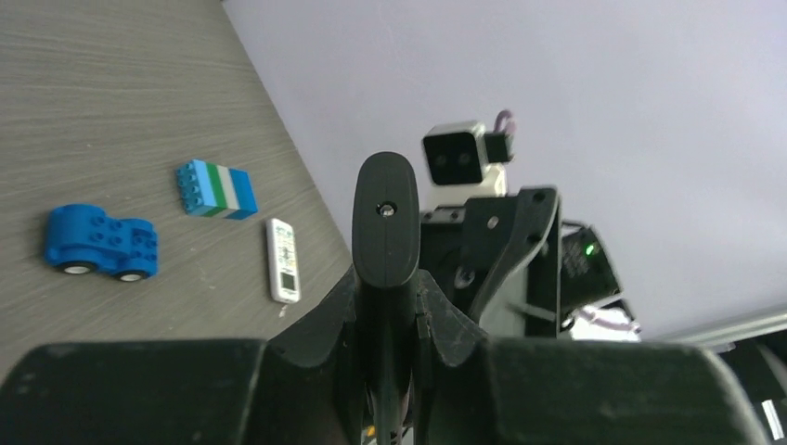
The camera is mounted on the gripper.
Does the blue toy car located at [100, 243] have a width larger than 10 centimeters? No
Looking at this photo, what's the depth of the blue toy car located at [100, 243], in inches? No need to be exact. 14 inches
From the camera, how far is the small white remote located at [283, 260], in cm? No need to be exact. 61 centimeters
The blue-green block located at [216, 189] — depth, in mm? 520 millimeters
